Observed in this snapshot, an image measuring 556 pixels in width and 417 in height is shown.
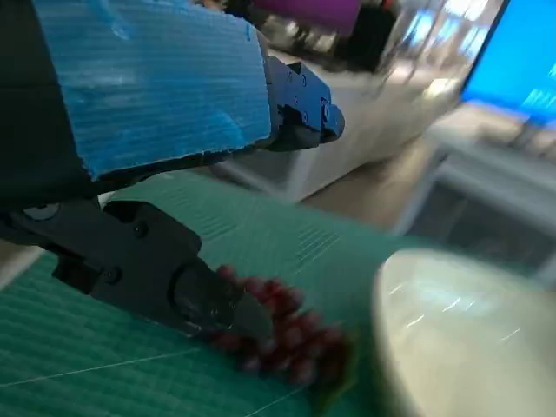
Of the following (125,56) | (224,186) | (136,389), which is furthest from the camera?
(224,186)

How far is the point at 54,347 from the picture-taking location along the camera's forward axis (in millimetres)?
224

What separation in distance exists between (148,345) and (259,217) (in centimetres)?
23.3

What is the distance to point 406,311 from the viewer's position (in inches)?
13.48

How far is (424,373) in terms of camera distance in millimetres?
296

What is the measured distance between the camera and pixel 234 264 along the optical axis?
35.1 cm

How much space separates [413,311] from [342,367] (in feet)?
0.46

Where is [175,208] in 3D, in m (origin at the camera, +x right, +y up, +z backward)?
(-0.120, 0.003, -0.402)

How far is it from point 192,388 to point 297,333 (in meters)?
0.08

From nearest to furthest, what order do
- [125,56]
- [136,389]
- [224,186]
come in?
[125,56], [136,389], [224,186]

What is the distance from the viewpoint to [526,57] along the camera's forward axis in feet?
3.86

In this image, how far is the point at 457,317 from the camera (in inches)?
14.00

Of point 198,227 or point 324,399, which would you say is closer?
point 324,399

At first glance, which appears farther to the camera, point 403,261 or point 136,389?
point 403,261

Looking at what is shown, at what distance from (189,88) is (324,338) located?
22.6cm

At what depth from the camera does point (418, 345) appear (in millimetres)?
321

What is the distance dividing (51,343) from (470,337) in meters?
0.37

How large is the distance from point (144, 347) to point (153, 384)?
0.03m

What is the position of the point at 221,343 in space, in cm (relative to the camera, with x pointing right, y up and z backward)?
(-3.9, -9.3, -23.8)

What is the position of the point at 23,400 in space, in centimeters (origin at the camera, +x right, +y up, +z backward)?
(-14.5, -10.9, -19.4)

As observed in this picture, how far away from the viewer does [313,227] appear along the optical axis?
18.52 inches

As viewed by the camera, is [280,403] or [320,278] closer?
[280,403]

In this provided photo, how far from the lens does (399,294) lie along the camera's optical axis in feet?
1.12
